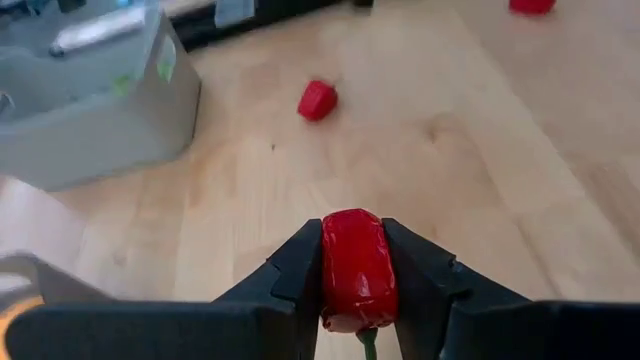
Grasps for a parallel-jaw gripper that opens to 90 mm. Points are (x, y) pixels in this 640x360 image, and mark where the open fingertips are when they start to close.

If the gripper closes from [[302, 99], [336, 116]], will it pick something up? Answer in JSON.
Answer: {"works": true}

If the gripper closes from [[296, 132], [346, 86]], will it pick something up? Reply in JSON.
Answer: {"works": true}

